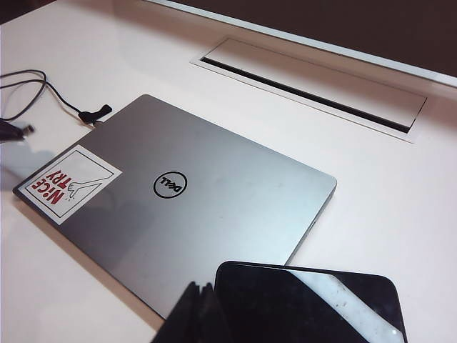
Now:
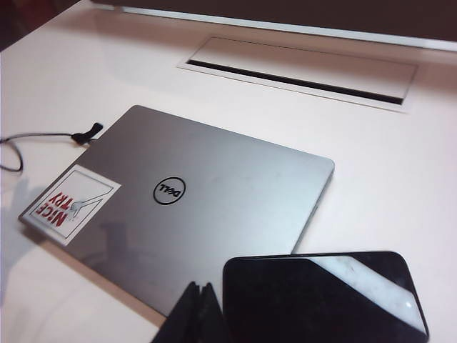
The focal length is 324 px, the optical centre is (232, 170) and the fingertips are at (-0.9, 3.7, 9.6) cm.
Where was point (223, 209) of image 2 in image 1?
[222, 212]
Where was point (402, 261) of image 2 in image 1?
[393, 289]
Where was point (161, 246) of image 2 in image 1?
[157, 239]
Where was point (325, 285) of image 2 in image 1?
[314, 303]
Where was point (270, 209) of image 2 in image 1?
[269, 217]
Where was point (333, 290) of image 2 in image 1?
[322, 308]
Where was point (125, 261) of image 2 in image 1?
[119, 250]
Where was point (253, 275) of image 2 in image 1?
[245, 281]
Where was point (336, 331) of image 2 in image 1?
out of view
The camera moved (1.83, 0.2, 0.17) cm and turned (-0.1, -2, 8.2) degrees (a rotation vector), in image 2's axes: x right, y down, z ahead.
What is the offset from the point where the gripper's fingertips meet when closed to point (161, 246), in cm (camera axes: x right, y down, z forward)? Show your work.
Same point in image 1: (157, 239)
Lens distortion: small
Without the rotation = (157, 239) rotated by (0.1, 2, -8.2) degrees = (179, 247)
Disparity in x = 179 - 161 = 18 px
Pixels from centre = 179 - 232 = -53 px
Depth = (focal length · move right - pixels from centre · move ahead) / disparity = (324 · 1.83 - (-53) · 0.17) / 18 = (592.92 - (-9.01)) / 18 = 601.93 / 18 = 33.4 cm
Right of the camera = (x - centre x) · depth / focal length = (161 - 232) · 33.4 / 324 = -7.3 cm
Down from the camera = (y - centre y) · depth / focal length = (246 - 170) · 33.4 / 324 = 7.8 cm
From the fingertips = (right, down, depth) - fingertips = (-7.3, 7.8, 33.4) - (-0.9, 3.7, 9.6) = (-6.4, 4.1, 23.8) cm
Between the fingers? no
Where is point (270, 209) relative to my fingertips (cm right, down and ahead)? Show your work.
Same point in image 1: (269, 217)
Lens distortion: small
Without the rotation = (269, 217) rotated by (0.1, 2, -8.2) degrees = (287, 210)
Disparity in x = 287 - 270 = 17 px
Pixels from centre = 287 - 232 = 55 px
Depth = (focal length · move right - pixels from centre · move ahead) / disparity = (324 · 1.83 - 55 · 0.17) / 17 = (592.92 - 9.35) / 17 = 583.57 / 17 = 34.3 cm
Right of the camera = (x - centre x) · depth / focal length = (270 - 232) · 34.3 / 324 = 4.0 cm
Down from the camera = (y - centre y) · depth / focal length = (209 - 170) · 34.3 / 324 = 4.1 cm
From the fingertips = (right, down, depth) - fingertips = (4.0, 4.1, 34.3) - (-0.9, 3.7, 9.6) = (4.9, 0.4, 24.7) cm
Between the fingers? no
